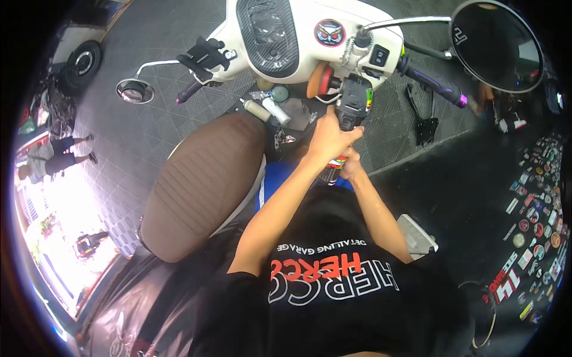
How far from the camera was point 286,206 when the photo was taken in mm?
345

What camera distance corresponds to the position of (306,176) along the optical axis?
1.158 ft

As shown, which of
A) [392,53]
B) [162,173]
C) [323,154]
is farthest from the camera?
[162,173]

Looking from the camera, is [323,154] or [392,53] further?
[323,154]

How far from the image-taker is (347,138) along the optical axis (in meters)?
0.357

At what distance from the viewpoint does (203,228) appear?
62.4 centimetres

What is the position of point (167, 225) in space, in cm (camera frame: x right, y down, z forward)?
(-50.7, 16.8, 58.2)

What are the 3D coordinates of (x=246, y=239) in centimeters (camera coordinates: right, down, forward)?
(-9.5, 10.9, 33.5)

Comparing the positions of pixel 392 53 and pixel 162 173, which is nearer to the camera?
pixel 392 53

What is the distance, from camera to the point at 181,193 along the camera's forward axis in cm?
59.3

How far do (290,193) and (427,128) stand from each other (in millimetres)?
1460

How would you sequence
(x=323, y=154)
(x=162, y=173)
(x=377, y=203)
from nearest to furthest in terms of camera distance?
1. (x=323, y=154)
2. (x=377, y=203)
3. (x=162, y=173)

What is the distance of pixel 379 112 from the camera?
4.017ft

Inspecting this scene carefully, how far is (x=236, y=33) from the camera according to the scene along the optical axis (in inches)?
8.95

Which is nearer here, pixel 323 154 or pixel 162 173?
pixel 323 154

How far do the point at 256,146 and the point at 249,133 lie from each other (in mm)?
61

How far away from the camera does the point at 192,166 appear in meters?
0.590

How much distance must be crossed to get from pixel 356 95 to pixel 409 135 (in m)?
1.249

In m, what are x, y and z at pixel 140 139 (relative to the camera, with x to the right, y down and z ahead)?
(-1.531, -0.436, 1.274)

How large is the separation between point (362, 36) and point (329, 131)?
20.2 cm

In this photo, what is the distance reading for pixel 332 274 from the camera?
0.253 metres

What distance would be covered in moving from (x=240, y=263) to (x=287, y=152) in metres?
0.794

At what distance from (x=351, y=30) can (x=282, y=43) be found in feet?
0.375
